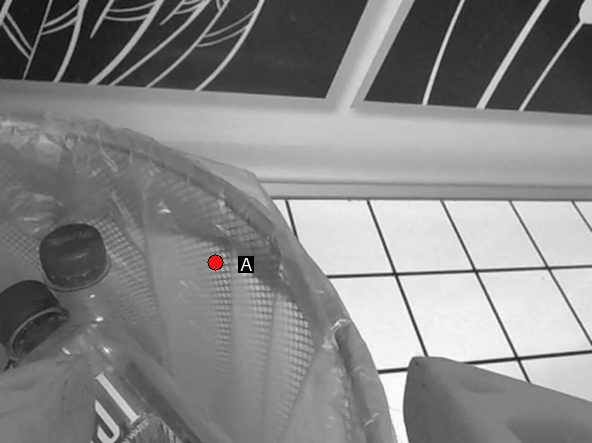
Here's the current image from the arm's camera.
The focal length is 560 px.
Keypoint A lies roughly 15.3 centimetres from the fingertips.
